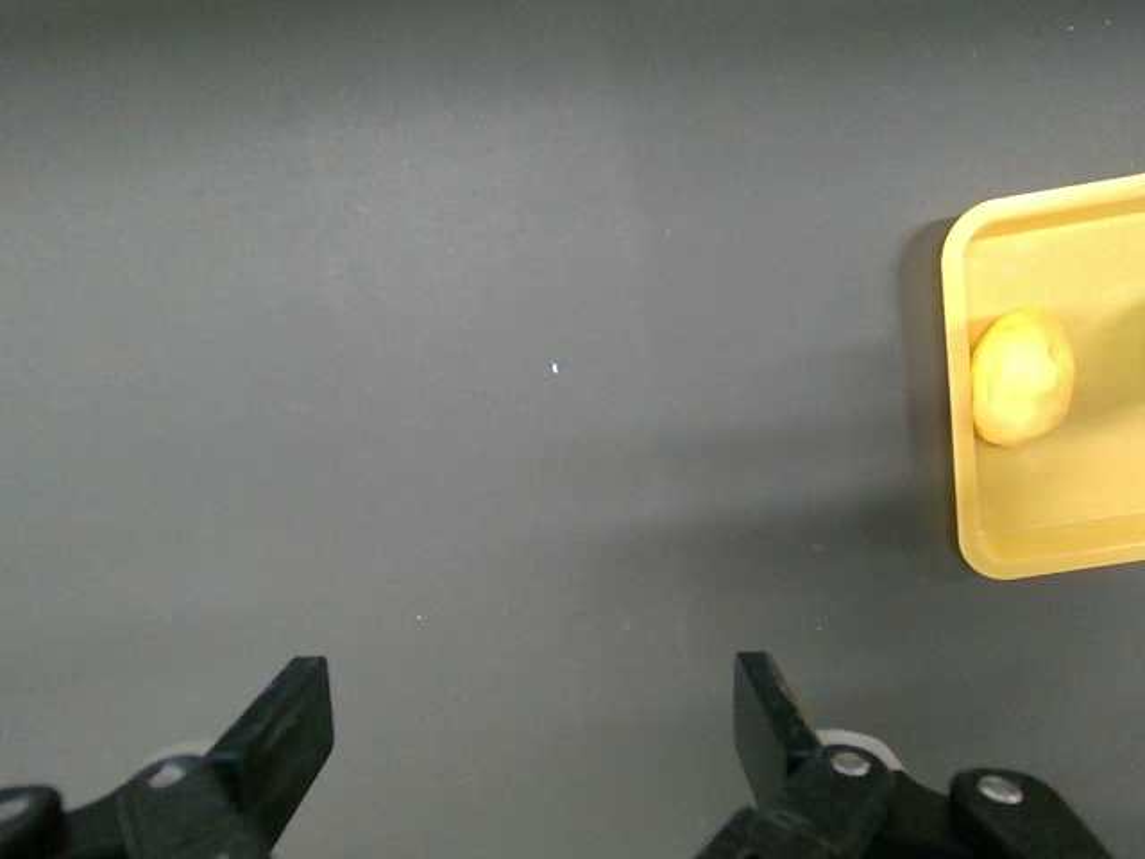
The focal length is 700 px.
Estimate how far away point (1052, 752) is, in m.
0.550
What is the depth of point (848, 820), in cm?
9.2
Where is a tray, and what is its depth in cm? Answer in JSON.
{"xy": [1047, 505], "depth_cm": 50.9}
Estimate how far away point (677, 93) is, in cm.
46.2
